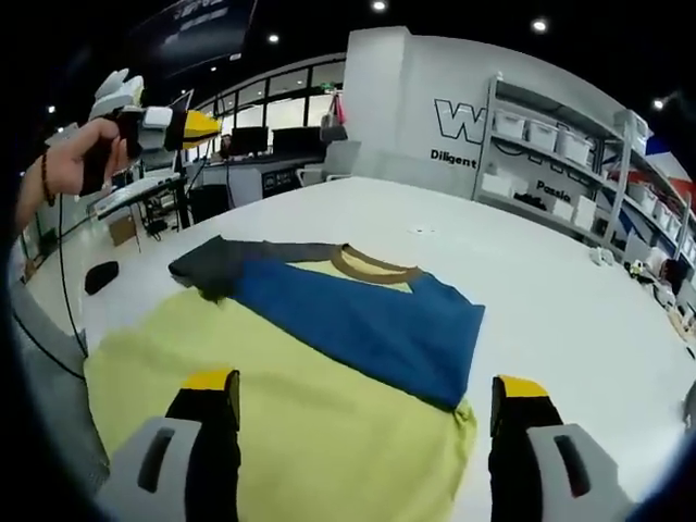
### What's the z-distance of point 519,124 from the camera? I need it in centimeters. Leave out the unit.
132.4

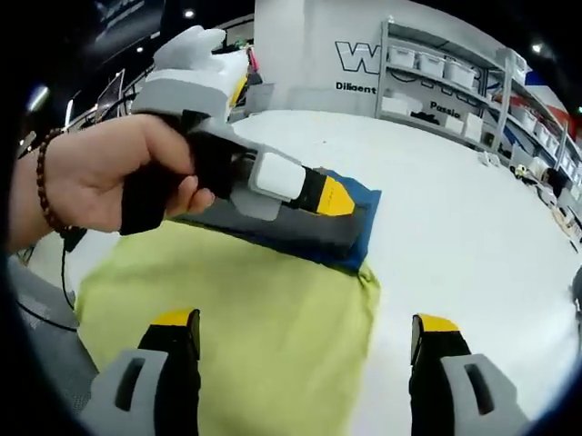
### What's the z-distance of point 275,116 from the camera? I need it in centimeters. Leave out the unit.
80.0

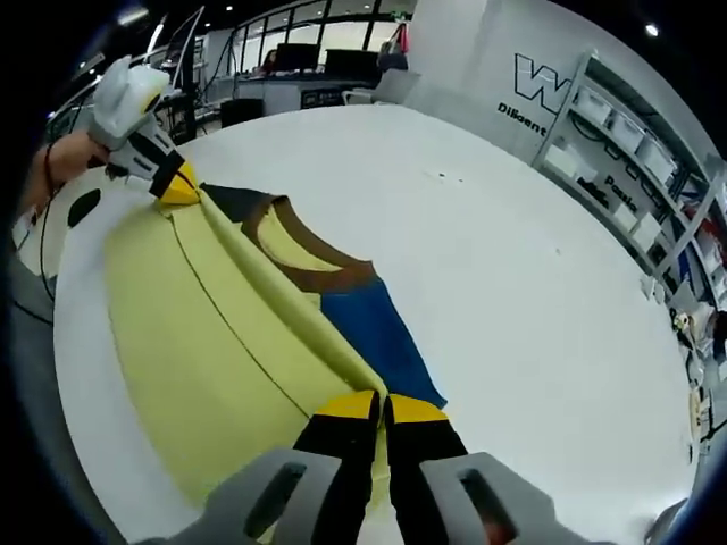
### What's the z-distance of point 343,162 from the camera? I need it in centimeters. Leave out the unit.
39.6

